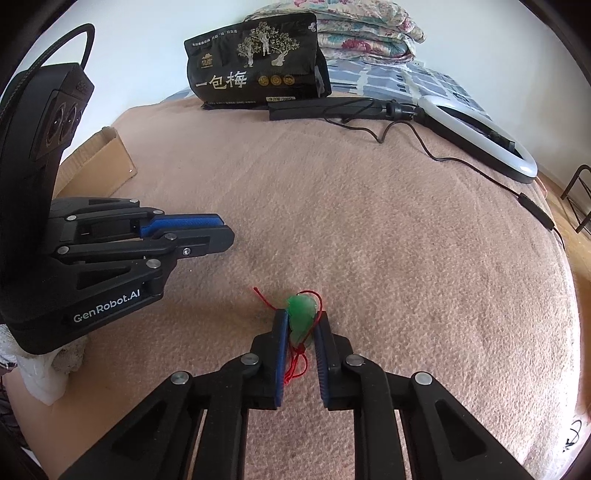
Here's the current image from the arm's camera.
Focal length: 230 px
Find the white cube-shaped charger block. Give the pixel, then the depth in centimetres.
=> I can't find the white cube-shaped charger block in this picture.
